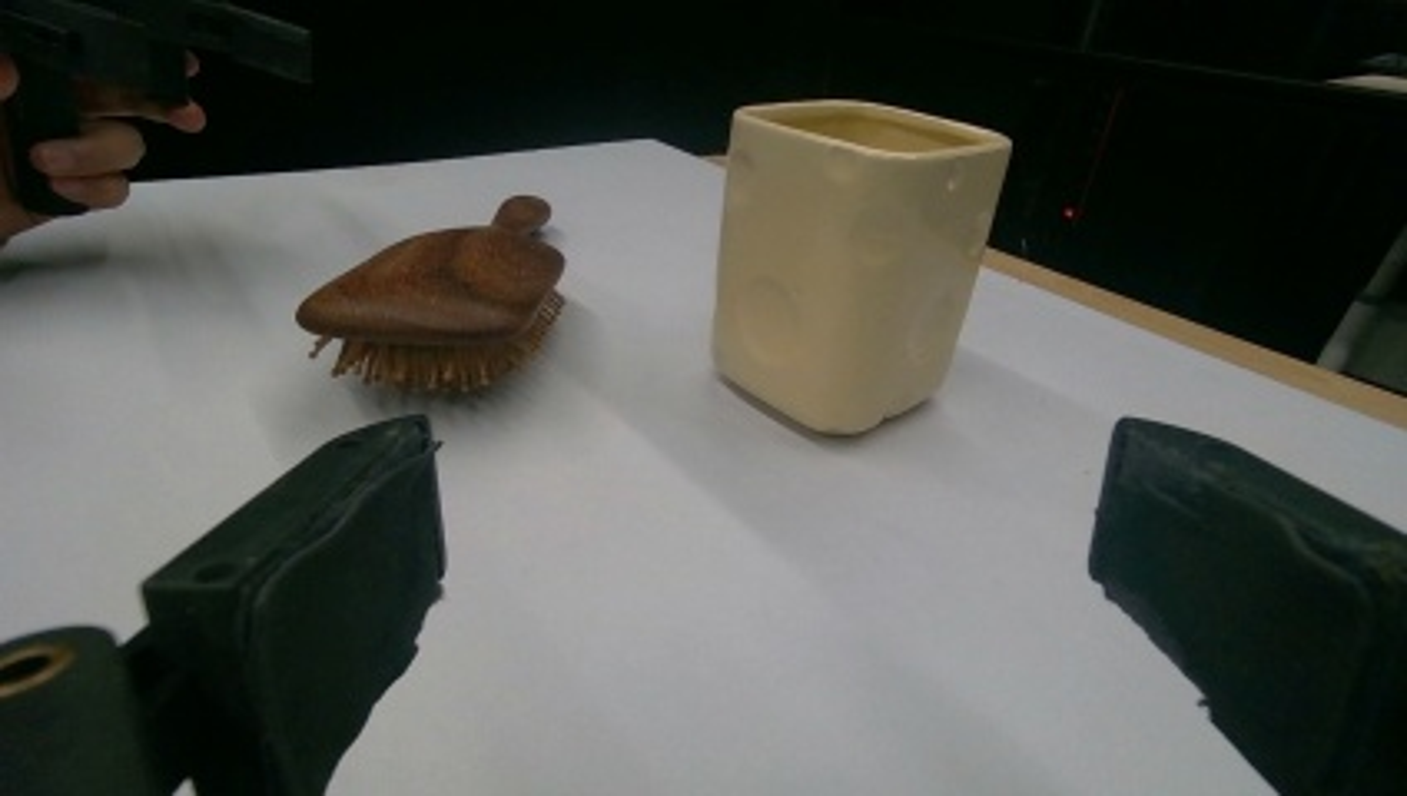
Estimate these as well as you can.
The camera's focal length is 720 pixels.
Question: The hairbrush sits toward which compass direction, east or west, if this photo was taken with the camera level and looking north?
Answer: West.

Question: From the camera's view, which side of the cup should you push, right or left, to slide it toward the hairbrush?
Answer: Right.

